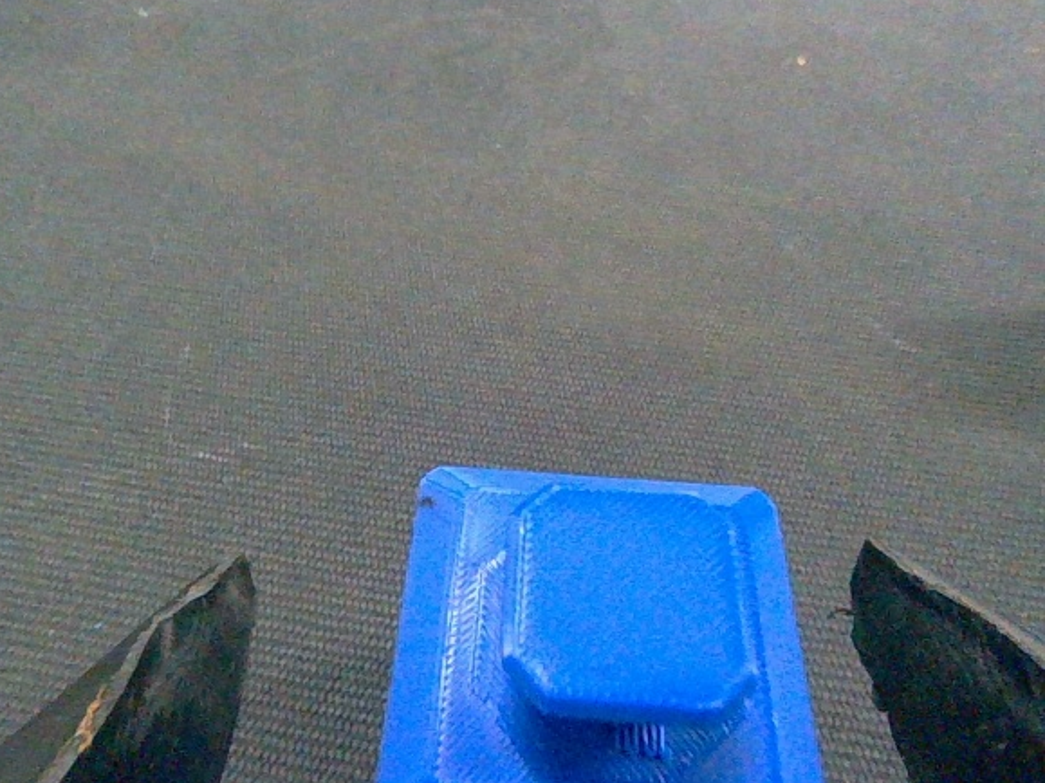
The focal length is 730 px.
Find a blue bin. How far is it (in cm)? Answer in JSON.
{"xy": [598, 679], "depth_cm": 6.3}
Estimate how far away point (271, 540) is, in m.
0.165
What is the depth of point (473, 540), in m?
0.082
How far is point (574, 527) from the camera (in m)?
0.076
